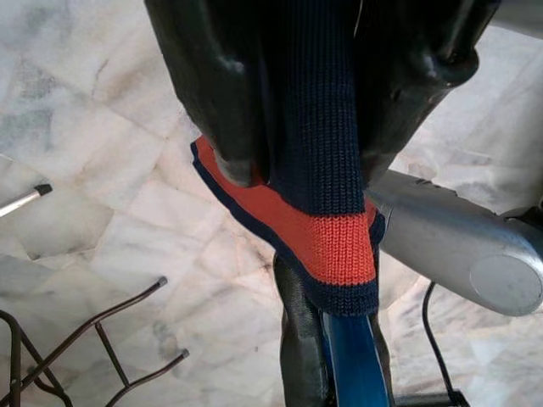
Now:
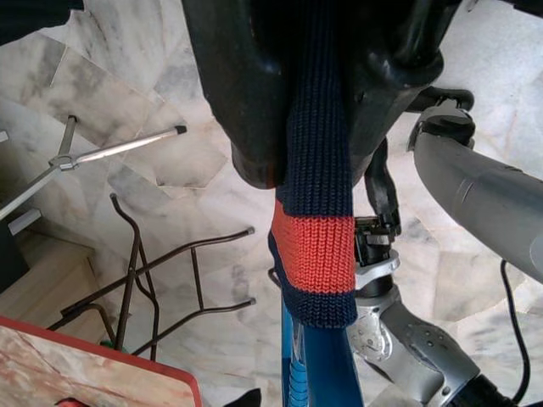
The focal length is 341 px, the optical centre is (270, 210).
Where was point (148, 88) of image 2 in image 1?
out of view
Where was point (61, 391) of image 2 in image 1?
out of view
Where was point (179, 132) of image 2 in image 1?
[42, 193]
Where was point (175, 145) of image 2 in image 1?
[41, 209]
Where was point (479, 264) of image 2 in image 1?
hidden
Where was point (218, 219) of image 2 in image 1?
[121, 278]
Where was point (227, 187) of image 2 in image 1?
[122, 241]
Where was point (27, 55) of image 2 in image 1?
out of view
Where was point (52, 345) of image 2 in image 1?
out of view
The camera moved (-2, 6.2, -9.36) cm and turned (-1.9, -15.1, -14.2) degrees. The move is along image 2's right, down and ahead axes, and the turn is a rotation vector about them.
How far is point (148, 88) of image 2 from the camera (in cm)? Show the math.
Same point in image 1: out of view, so can't triangulate
Depth ≈ 105.6 cm
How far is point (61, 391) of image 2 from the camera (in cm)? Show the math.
Same point in image 1: out of view, so can't triangulate
Depth ≈ 84.1 cm
